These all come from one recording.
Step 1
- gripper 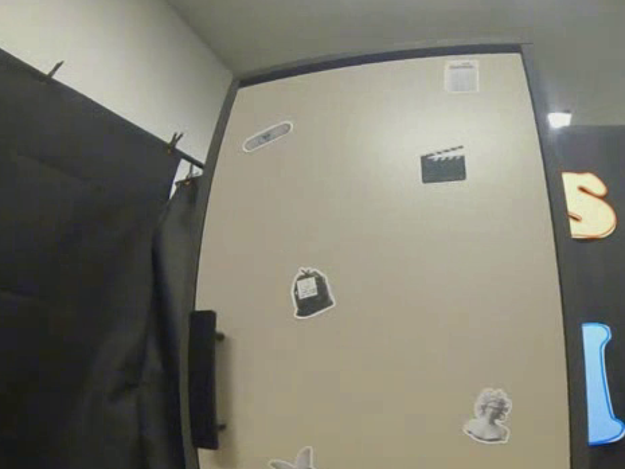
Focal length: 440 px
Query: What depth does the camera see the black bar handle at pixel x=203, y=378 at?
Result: 38.6 cm
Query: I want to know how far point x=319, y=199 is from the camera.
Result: 44.1 cm
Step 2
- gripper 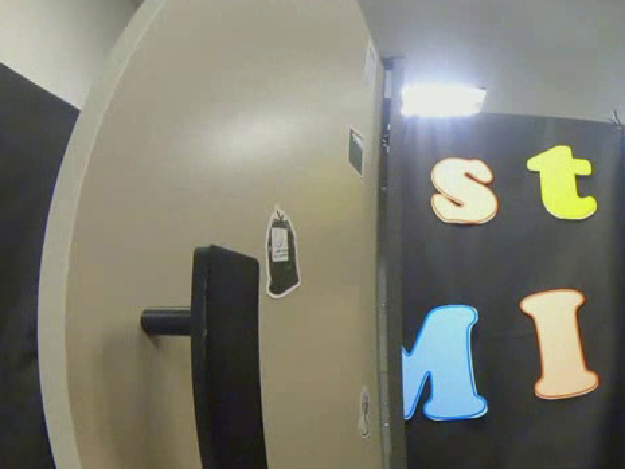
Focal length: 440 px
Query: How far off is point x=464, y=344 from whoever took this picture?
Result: 92.2 cm
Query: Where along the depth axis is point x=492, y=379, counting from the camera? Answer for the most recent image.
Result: 87.6 cm
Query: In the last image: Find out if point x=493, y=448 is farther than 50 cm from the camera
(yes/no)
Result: yes
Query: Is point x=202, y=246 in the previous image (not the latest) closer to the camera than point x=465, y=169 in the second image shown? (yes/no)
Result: yes
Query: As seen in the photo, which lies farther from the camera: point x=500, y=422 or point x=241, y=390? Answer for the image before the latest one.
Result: point x=241, y=390
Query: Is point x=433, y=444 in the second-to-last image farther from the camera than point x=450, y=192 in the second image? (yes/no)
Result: no
